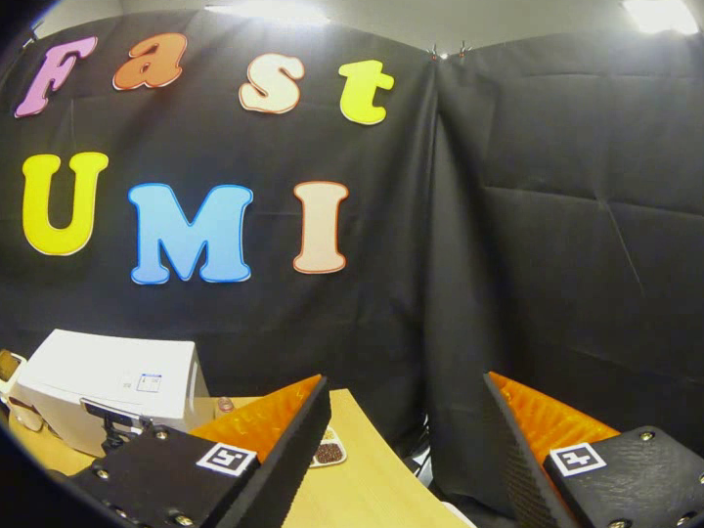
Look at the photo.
- Determine whether pixel [617, 376] or pixel [310, 53] is closer to the camera.
- Going with pixel [617, 376].
- Determine whether pixel [648, 228] or pixel [373, 370] is closer to the camera.
- Going with pixel [648, 228].
- Determine whether pixel [657, 359] or pixel [179, 118] is closer to the camera.
- Going with pixel [657, 359].
- If you stretched a string from pixel [657, 359] straight to pixel [373, 370], how long would it be?
- 32 inches or so.
- Estimate depth: pixel [333, 154].
- 33 inches or so.
- Could you tell me how far apart pixel [333, 154] and pixel [179, 118] really are?
- It comes to 18 inches.
